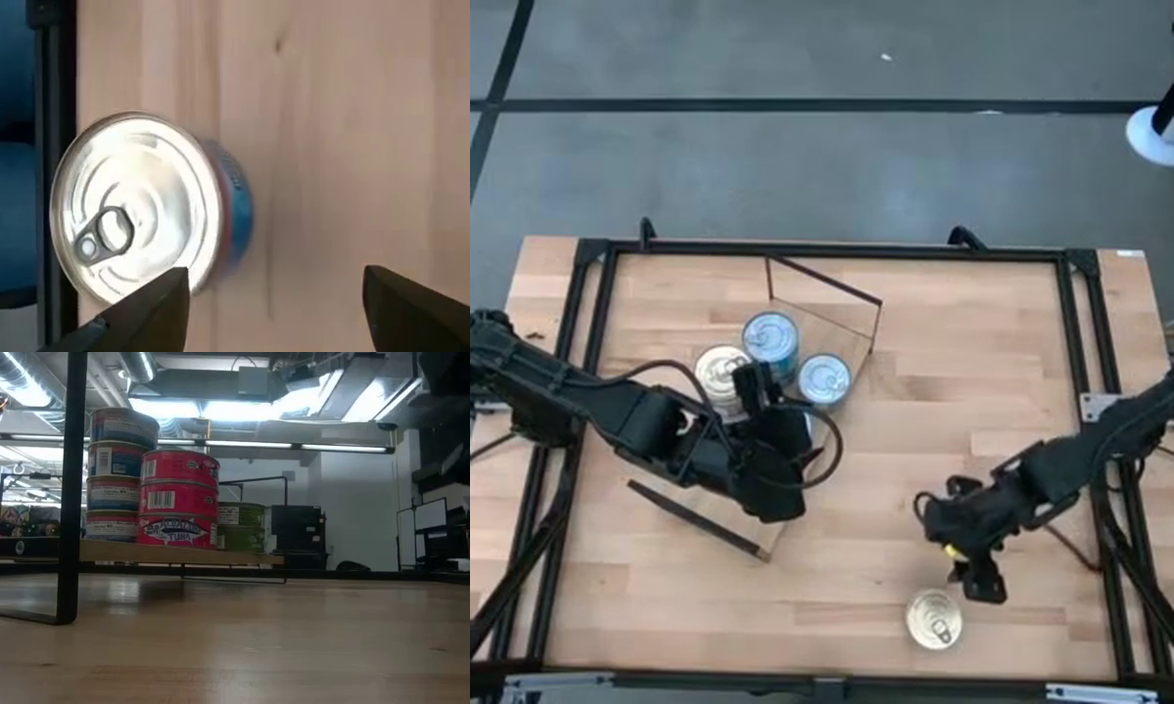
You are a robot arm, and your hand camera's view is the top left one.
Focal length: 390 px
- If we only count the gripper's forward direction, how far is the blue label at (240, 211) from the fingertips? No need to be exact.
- 60 mm
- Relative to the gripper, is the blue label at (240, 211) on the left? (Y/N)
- Y
